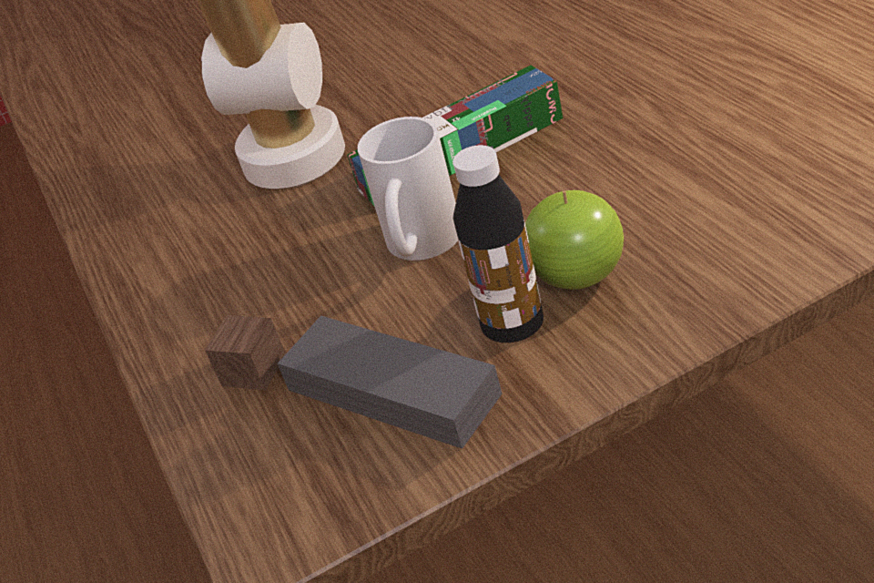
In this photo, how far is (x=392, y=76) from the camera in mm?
1209

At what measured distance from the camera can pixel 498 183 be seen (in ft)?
2.581

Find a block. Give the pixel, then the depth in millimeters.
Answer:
(392, 380), 812 millimeters

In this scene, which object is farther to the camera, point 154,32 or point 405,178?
point 154,32

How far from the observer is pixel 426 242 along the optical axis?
947 millimetres

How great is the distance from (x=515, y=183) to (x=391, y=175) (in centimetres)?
15.2

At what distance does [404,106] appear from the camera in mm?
1157

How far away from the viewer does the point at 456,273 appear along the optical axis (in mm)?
934

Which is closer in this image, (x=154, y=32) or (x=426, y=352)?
(x=426, y=352)

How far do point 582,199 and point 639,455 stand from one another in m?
0.986

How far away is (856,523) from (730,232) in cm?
86.1

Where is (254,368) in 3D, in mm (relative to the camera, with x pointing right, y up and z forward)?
(-138, -58, 862)

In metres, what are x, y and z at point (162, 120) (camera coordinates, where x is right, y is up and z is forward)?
(-0.299, 0.186, 1.244)

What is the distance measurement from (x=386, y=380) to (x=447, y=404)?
0.055 m

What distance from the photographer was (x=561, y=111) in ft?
3.514

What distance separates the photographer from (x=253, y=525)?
0.775m

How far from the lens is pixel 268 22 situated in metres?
1.004

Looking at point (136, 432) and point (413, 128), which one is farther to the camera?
point (136, 432)
